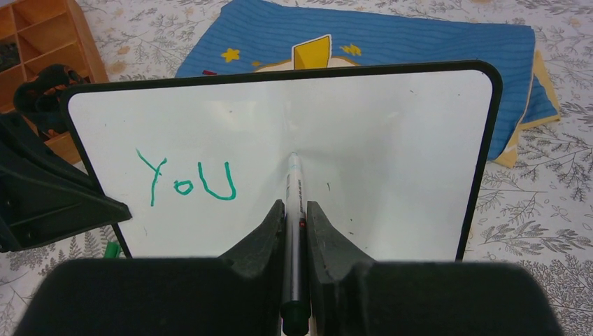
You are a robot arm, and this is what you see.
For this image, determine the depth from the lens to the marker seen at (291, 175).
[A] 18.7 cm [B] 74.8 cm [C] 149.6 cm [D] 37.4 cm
A
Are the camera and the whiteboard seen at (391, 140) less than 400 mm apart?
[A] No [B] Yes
B
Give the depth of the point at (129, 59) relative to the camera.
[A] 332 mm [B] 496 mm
B
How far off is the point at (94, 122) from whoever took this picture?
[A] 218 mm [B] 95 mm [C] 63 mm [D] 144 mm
A
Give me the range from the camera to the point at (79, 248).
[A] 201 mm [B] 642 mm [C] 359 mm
C
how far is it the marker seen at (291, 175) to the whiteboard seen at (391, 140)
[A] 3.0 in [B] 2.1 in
A
